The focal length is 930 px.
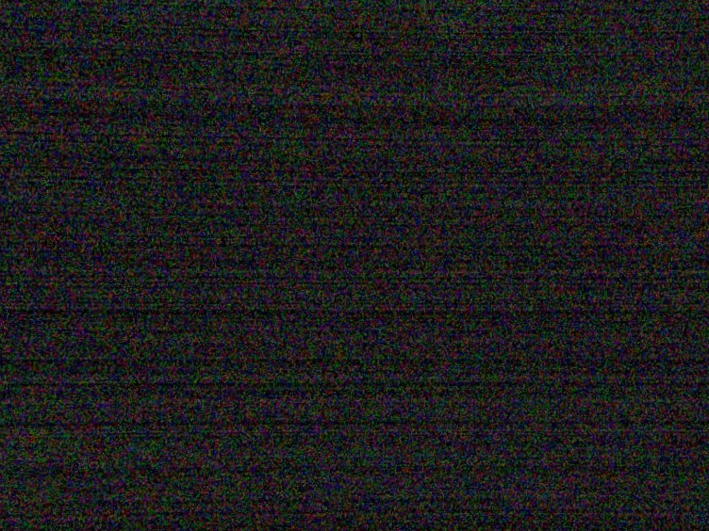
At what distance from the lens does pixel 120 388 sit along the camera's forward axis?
15884mm

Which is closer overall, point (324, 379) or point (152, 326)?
point (324, 379)

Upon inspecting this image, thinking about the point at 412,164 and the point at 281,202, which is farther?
the point at 281,202

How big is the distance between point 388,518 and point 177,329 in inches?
426

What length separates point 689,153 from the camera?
68.7 ft

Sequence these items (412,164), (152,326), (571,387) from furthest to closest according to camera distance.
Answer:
(412,164), (152,326), (571,387)

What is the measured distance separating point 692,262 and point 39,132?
1757cm

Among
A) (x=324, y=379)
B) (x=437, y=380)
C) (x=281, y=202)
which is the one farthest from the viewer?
(x=281, y=202)

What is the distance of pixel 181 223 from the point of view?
94.4 feet

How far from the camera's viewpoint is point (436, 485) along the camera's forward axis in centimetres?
720

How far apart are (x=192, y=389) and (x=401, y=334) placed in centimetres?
354

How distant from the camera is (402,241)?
69.4 feet

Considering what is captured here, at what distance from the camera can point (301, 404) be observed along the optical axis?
12.8m

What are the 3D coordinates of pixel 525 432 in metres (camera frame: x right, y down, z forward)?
(1.94, 1.82, 10.26)

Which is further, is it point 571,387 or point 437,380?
point 437,380

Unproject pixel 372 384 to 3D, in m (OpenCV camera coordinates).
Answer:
(0.26, 1.53, 12.37)

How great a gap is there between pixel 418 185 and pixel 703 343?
16.4 meters

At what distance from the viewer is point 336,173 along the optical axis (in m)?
26.9

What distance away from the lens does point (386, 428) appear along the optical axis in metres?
11.3

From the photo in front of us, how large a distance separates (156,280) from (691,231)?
17.1 meters

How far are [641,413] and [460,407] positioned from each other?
8.54 ft

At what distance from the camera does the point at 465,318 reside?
1308 cm

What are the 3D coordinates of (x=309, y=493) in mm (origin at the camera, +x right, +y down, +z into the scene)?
(-487, 2463, 10415)
